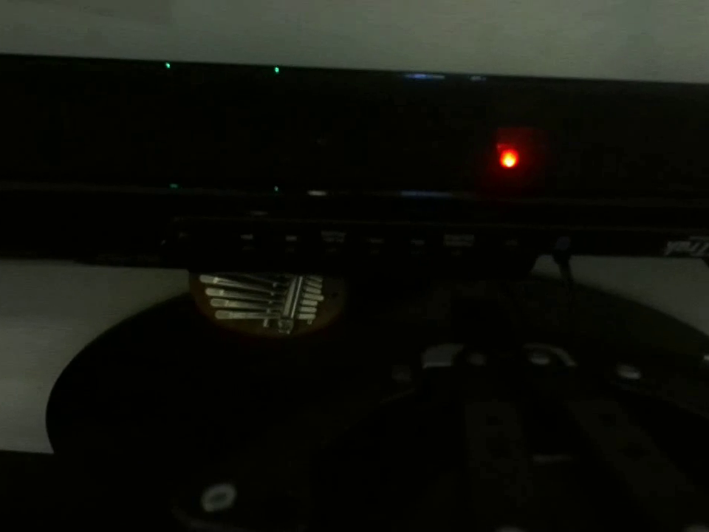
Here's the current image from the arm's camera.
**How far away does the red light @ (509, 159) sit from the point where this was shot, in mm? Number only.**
164

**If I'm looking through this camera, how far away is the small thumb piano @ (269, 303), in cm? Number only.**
24.1

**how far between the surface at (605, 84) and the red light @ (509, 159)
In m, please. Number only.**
0.051

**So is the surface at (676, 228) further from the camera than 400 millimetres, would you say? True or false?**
False

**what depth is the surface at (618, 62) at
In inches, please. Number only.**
8.6

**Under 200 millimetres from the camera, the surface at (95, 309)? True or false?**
False

